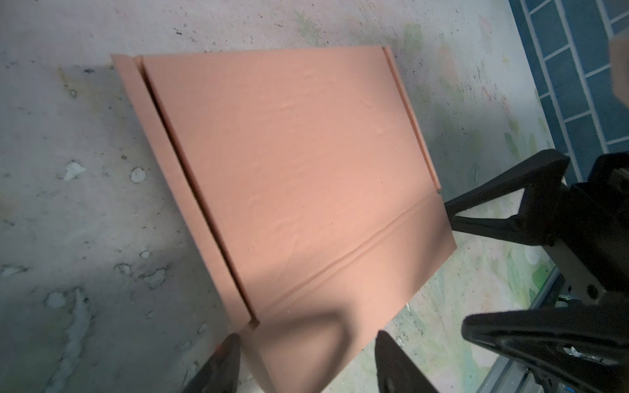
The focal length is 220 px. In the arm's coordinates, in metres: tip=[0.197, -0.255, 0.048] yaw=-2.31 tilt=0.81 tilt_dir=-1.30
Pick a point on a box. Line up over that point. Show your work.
Box: at (285, 137)
Where the gripper would land: (304, 342)
Offset right in the picture ≈ -0.012 m
Offset up in the picture ≈ 0.085 m
Picture right, in the arm's axes = (cos(yaw), sin(yaw)) = (cos(-2.31), sin(-2.31)) = (-0.674, -0.739)
Picture up, in the arm's axes = (-sin(yaw), cos(yaw)) = (0.739, -0.674)
Move = offset right * picture right + offset up * picture up = -0.012 * (-0.674, -0.739) + 0.085 * (0.739, -0.674) = (0.071, -0.048) m
New position = tip + move = (0.197, -0.255) + (0.071, -0.048) = (0.268, -0.303) m
Distance to move = sqrt(0.071^2 + (-0.048)^2) = 0.086 m
Lined up before the move (within 0.02 m)? 0.086 >= 0.02, so no
